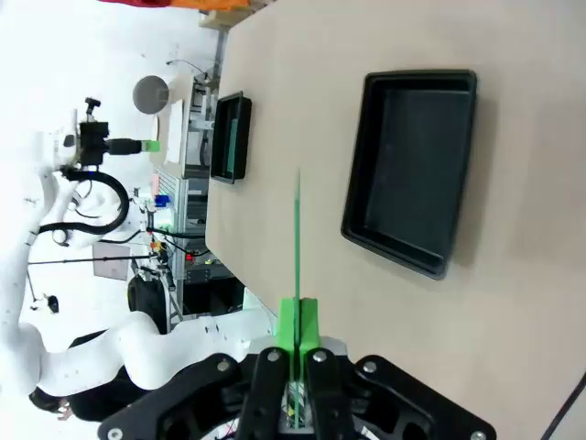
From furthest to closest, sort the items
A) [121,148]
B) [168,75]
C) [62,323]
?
[168,75], [62,323], [121,148]

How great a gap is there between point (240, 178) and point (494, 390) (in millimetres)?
569

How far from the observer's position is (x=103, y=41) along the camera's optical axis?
237.7 centimetres

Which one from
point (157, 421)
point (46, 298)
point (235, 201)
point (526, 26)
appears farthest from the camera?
point (46, 298)

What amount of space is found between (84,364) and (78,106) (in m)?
2.78

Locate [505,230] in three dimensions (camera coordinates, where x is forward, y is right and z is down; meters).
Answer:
(0.242, 0.184, 0.002)

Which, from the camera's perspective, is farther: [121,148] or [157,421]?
[121,148]

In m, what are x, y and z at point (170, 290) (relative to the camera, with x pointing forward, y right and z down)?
(1.830, -0.725, 0.366)

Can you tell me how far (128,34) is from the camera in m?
2.51

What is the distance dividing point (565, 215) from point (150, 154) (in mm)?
2803

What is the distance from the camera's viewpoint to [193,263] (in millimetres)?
1933

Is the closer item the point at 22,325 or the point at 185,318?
the point at 22,325

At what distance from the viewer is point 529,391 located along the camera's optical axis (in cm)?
20.9

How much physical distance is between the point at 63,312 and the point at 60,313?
32mm

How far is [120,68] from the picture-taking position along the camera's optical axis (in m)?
2.57

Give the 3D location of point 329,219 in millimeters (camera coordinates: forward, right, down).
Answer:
(445, 49, -12)

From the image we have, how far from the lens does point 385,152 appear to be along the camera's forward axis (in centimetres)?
35.4

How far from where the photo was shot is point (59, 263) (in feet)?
7.91

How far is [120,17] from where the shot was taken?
239.5 cm

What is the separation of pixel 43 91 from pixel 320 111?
3109 millimetres

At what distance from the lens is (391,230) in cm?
35.2

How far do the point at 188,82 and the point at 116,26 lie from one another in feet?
6.05

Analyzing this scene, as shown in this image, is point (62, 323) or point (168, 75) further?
point (168, 75)
